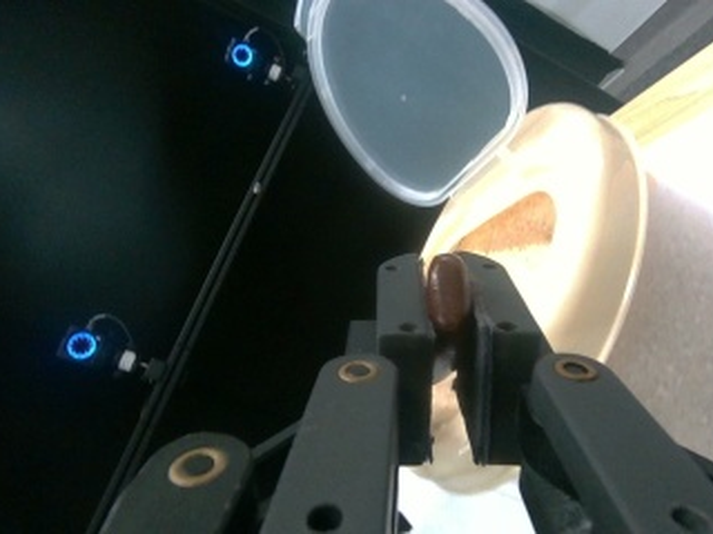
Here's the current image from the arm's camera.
> How far does the camera sit from the spot at pixel [711, 363]?
a. 17.6 centimetres
b. 30.2 centimetres
a
> How far into the scene is the spot at pixel [547, 374], counting from the camera?
a. 4.2 centimetres
b. 6.8 centimetres
c. 10.9 centimetres
b
> Tell me the distance from the camera to the spot at pixel [462, 314].
a. 18.6 centimetres
b. 9.0 centimetres
b
> Is the spot at pixel [333, 165] less than 72 centimetres away from where the picture was taken?
a. Yes
b. No
b
> How much extra distance from the camera does the spot at pixel [257, 167] have compared with the spot at pixel [41, 363]?
a. 49.3 centimetres
b. 23.8 centimetres
c. 102.2 centimetres
b
> Are the camera and the spot at pixel [319, 299] separated by more than 290 centimetres?
a. No
b. Yes
a
> I'd like to know the distance between the spot at pixel [462, 314] and the spot at pixel [333, 165].
a. 395.2 centimetres
b. 135.5 centimetres
c. 674.9 centimetres
d. 231.4 centimetres
b
